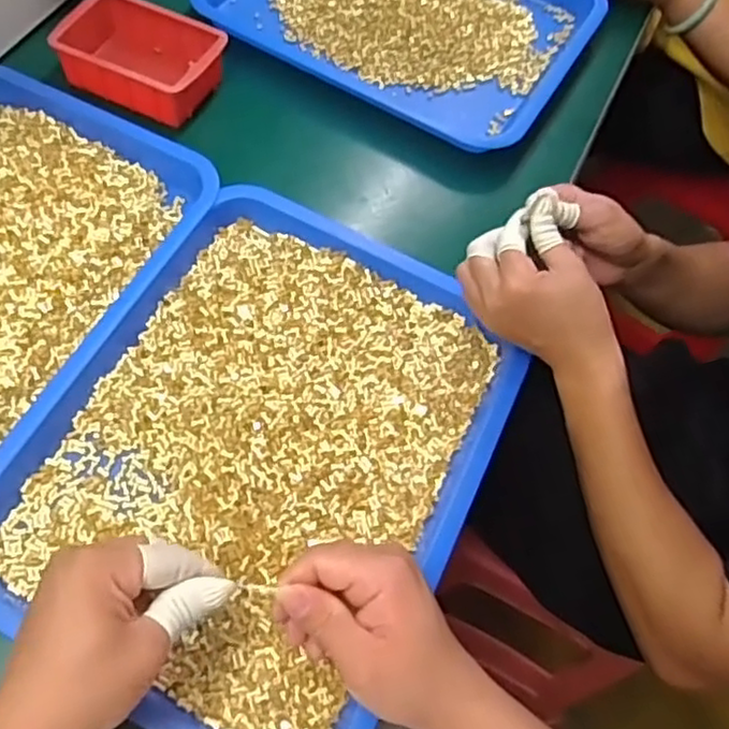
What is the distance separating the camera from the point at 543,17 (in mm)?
804

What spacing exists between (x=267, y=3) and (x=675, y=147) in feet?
2.02

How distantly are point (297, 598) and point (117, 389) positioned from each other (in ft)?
0.74

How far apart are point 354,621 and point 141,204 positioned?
1.275 feet

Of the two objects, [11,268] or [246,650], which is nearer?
[246,650]

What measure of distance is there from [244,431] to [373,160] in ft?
1.12

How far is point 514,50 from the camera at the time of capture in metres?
0.77

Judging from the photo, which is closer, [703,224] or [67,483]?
[67,483]

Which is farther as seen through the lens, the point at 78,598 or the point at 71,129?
the point at 71,129

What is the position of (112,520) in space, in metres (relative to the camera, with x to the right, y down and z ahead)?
(-0.178, 0.109, 0.501)

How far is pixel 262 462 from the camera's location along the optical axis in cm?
52.5

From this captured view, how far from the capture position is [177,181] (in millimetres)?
625

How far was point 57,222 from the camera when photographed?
57.7cm

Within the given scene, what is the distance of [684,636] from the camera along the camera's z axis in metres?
0.50

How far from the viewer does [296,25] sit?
74.5 centimetres

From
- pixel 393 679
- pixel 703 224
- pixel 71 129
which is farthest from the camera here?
pixel 703 224

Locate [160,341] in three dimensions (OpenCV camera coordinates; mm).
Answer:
(-163, -18, 560)

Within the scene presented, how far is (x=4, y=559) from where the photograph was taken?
482 millimetres

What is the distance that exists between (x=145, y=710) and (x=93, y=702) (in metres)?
0.11

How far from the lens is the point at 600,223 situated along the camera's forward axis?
1.861ft

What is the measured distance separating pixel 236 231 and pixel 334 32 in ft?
0.89

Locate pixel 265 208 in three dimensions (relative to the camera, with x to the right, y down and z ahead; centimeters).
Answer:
(-8.5, -13.4, 60.4)

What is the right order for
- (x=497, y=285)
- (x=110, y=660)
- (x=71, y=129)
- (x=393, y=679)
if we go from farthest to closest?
(x=71, y=129)
(x=497, y=285)
(x=393, y=679)
(x=110, y=660)
